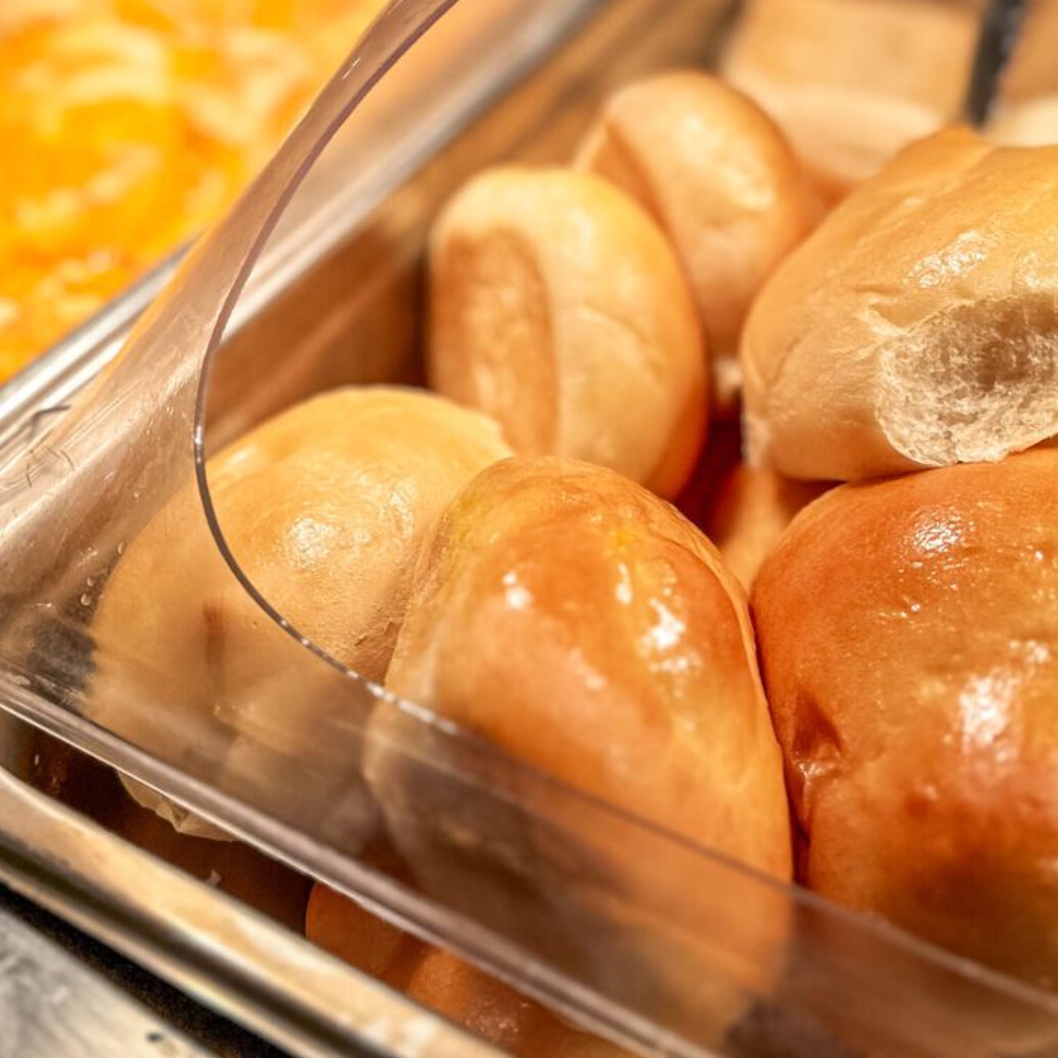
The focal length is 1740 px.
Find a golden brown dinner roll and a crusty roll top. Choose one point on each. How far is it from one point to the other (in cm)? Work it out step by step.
Golden brown dinner roll: at (605, 719), depth ≈ 22.6 cm
Crusty roll top: at (971, 306), depth ≈ 26.4 cm
Offset across the image ≈ 7.9 cm
Depth offset = 26.4 - 22.6 = 3.8 cm
Total distance = sqrt(offset across the image^2 + depth offset^2) = sqrt(7.9^2 + 3.8^2) = 8.8 cm
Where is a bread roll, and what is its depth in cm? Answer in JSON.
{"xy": [1043, 724], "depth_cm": 21.8}
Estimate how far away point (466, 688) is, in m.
0.232
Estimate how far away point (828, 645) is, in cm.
24.1
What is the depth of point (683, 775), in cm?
22.6
